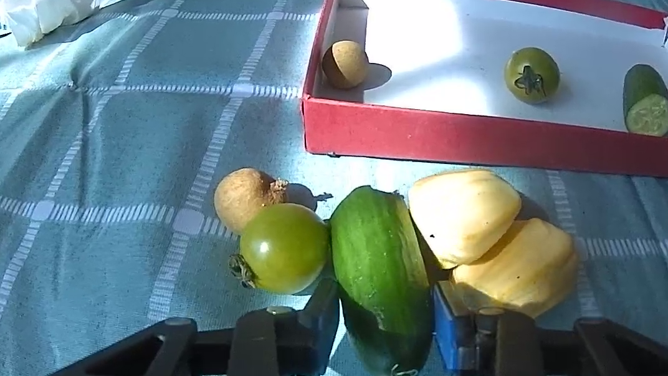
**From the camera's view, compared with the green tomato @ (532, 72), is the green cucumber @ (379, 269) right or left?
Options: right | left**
left

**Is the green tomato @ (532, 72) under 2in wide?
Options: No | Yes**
Yes

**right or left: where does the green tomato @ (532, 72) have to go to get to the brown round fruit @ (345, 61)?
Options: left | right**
left

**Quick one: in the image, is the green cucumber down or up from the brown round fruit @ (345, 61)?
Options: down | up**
down

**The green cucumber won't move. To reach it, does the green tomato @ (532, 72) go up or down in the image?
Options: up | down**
down

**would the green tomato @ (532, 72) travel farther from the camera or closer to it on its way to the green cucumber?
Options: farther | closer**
closer

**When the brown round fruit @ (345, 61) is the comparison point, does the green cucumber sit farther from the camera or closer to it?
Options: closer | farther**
closer

